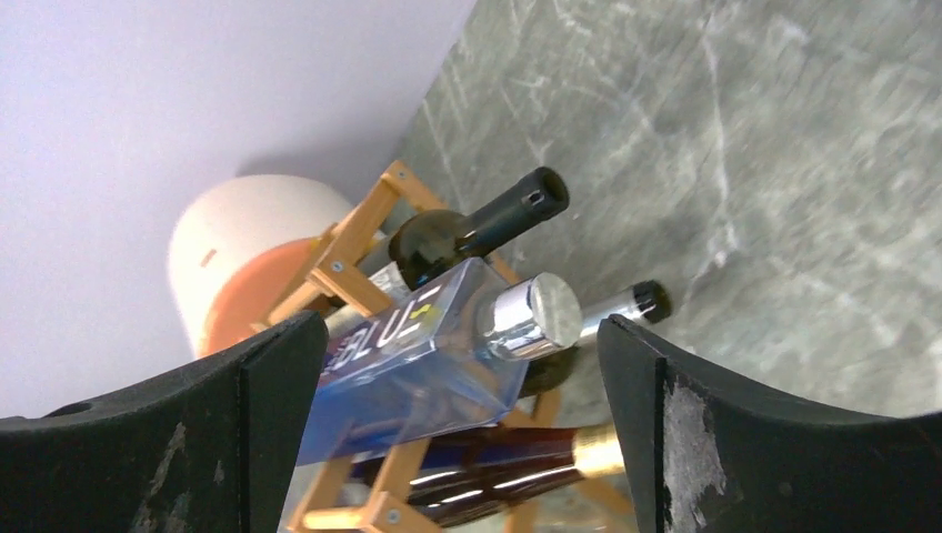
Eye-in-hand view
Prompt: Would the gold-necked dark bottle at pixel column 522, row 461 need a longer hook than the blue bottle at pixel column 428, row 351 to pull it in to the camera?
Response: yes

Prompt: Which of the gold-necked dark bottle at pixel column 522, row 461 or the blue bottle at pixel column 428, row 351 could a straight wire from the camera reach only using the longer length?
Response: the gold-necked dark bottle

